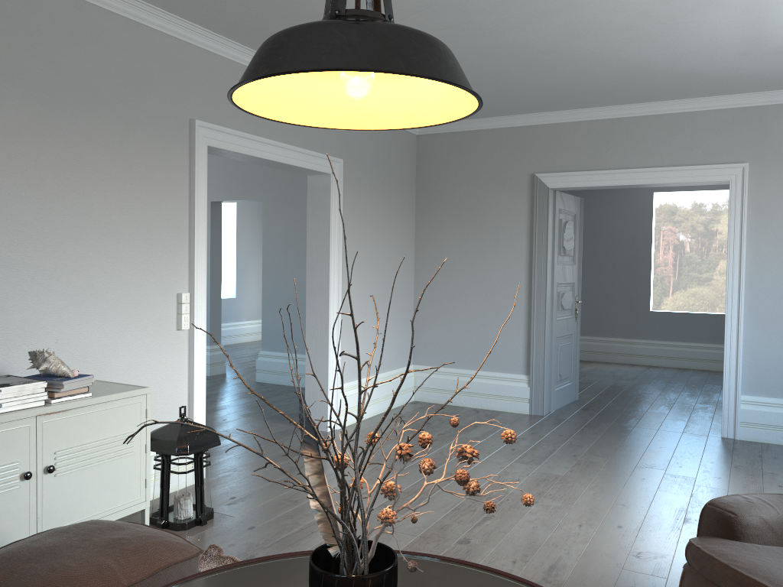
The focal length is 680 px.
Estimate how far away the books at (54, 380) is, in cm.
294.0
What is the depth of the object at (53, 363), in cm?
293.4
